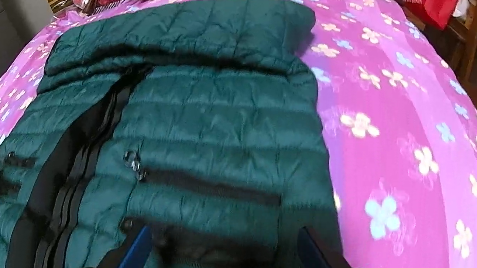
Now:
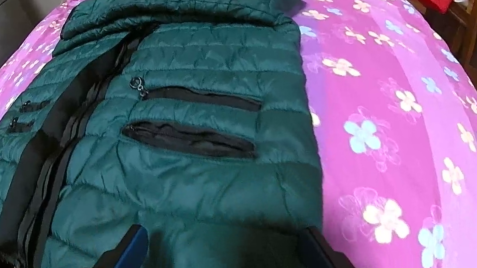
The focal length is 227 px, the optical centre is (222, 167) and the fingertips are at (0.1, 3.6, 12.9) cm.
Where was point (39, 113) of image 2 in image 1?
[25, 174]
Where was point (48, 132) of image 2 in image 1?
[37, 208]
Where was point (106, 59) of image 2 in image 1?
[93, 116]
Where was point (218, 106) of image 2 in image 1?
[232, 201]
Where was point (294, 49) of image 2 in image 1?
[312, 110]
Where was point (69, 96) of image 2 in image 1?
[56, 164]
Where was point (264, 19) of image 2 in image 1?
[276, 67]
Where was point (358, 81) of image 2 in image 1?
[377, 140]
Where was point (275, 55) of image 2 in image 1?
[293, 121]
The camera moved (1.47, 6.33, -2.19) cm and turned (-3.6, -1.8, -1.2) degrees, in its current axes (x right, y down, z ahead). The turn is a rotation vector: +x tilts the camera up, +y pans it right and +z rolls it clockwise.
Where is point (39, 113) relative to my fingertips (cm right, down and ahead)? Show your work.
In image 1: (25, 174)
Lens distortion: too large to triangulate
Depth ≈ 21.2 cm
Right of the camera ≈ -23.2 cm
Down from the camera ≈ -6.9 cm
From the fingertips = (right, down, depth) - fingertips = (-23.2, -6.9, 21.2) - (0.1, 3.6, 12.9) = (-23.3, -10.5, 8.3) cm
Would the fingertips close on that exact spot? no
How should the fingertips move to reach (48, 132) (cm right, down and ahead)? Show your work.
In image 1: (37, 208)
Lens distortion: too large to triangulate
Depth ≈ 18.4 cm
Right of the camera ≈ -18.2 cm
Down from the camera ≈ -3.6 cm
From the fingertips = (right, down, depth) - fingertips = (-18.2, -3.6, 18.4) - (0.1, 3.6, 12.9) = (-18.3, -7.2, 5.5) cm
Would the fingertips close on that exact spot? no
